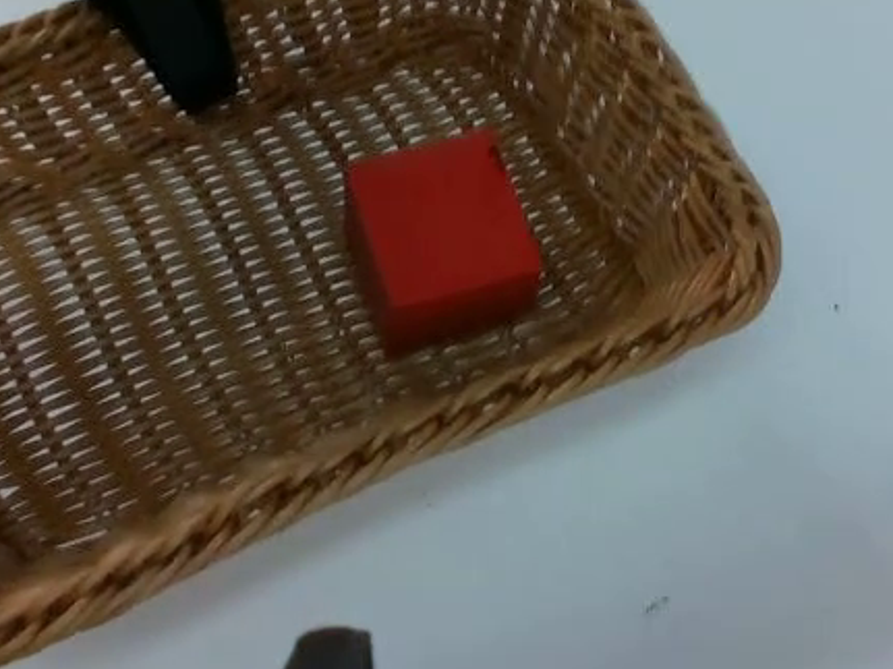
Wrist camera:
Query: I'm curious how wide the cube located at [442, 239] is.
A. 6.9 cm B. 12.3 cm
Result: A
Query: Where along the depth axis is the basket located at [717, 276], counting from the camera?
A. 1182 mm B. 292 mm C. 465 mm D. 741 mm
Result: C
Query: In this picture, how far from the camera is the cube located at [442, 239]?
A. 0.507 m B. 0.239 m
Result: A
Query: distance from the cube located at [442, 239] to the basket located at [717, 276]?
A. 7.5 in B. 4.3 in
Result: B
